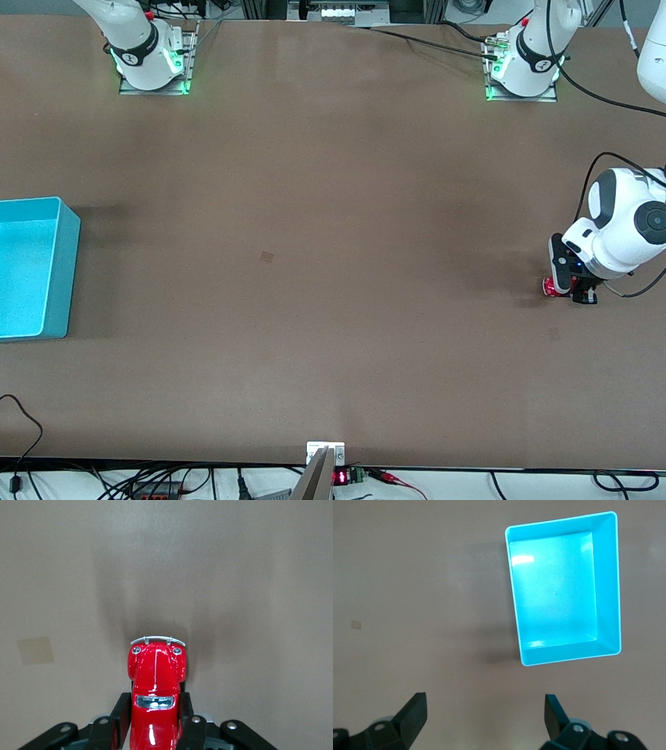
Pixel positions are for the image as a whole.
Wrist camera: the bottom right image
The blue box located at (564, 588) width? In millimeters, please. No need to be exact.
My estimate is 257 mm.

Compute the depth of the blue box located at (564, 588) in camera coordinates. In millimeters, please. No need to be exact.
It's 548 mm away.

